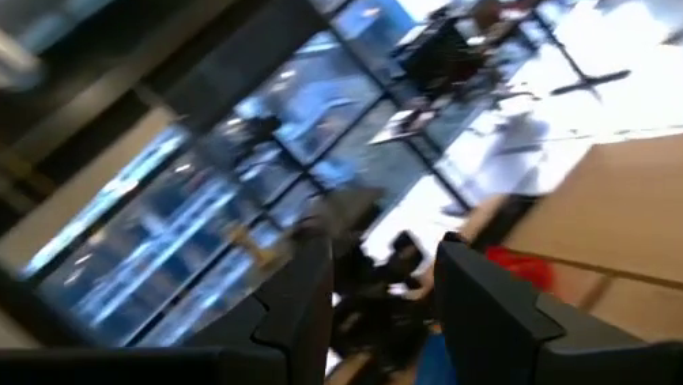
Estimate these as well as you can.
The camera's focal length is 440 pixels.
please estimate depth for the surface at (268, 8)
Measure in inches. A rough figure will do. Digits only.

131

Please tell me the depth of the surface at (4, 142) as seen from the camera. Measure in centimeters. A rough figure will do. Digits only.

297

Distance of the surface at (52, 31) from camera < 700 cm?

yes

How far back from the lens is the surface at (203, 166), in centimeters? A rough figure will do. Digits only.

331

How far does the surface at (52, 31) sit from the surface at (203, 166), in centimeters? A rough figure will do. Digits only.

130

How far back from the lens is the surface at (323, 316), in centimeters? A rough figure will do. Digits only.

8

